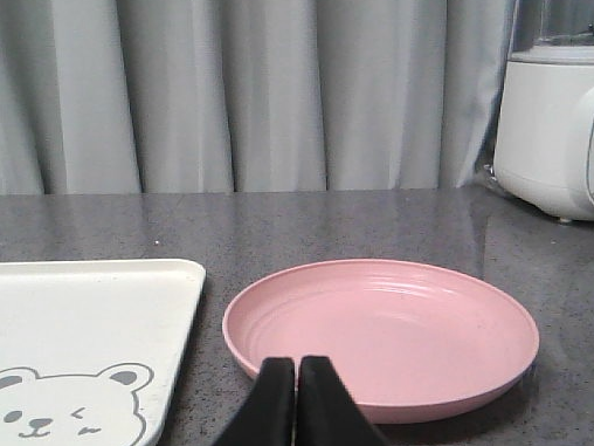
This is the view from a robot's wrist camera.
<question>How far ahead of the fingertips, along the gripper's axis, is the pink plate at [423, 342] in centimetres? Number only.</question>
<answer>24.0</answer>
<question>What is the forward (approach-axis) distance from the jaw tips to the tray at [53, 357] in centimetres? Number only.</question>
<answer>23.3</answer>
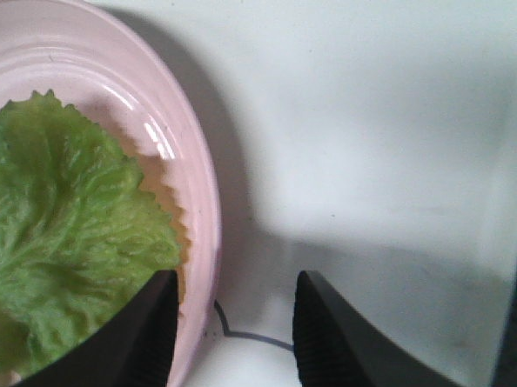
<question>How far ahead of the fingertips, along the gripper's axis, is the pink plate at [23, 47] in centimetres? Number only.</question>
<answer>12.2</answer>
